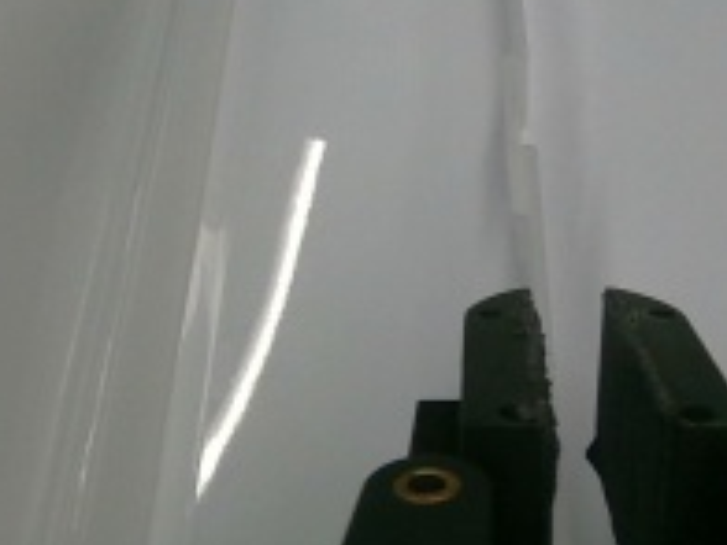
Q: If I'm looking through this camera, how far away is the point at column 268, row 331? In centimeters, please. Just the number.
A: 15.9
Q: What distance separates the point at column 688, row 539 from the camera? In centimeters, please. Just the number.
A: 7.0
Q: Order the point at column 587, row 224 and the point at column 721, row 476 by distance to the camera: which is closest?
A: point at column 721, row 476
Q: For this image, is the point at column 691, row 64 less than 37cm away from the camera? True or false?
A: True
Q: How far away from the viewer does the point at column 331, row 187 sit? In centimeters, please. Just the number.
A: 17.3
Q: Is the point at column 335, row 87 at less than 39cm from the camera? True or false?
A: True
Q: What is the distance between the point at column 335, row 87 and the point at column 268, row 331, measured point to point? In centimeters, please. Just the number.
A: 6.2
